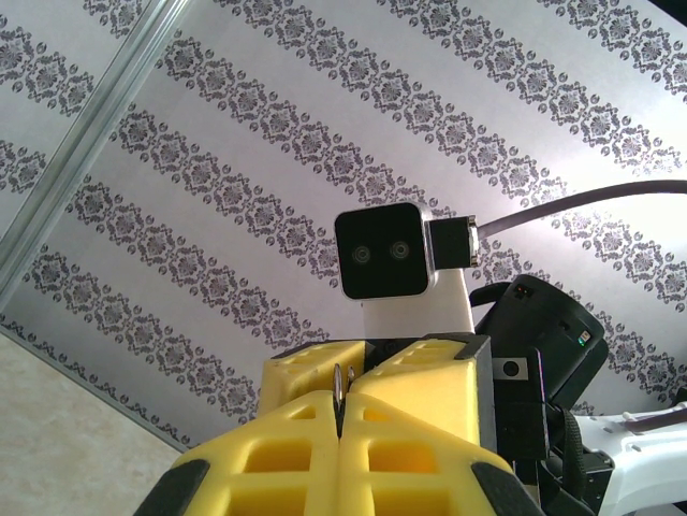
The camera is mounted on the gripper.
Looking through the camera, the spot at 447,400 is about 10.6 cm away.
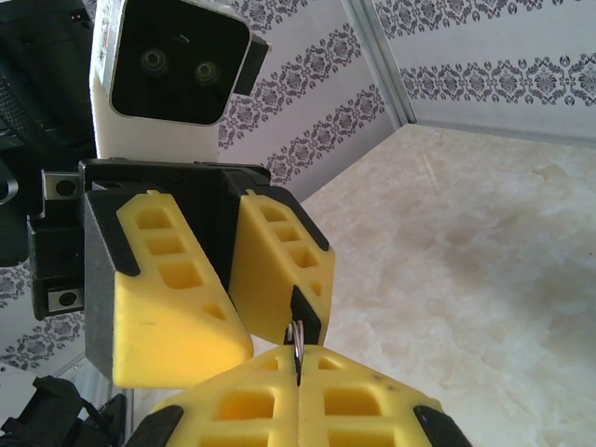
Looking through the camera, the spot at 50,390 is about 42.4 cm away.
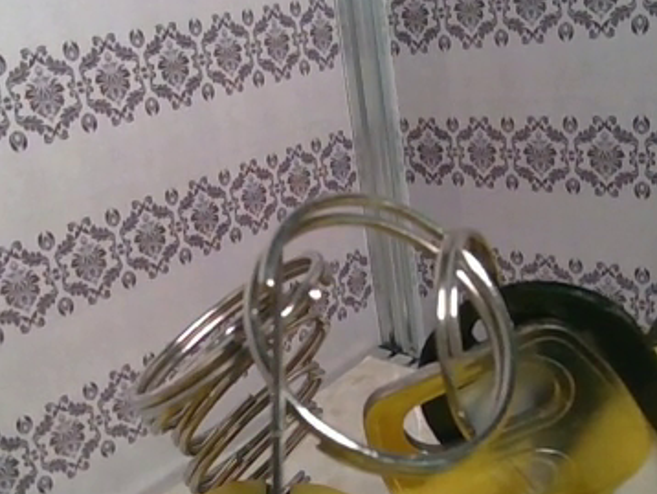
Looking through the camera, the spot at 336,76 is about 74.9 cm away.
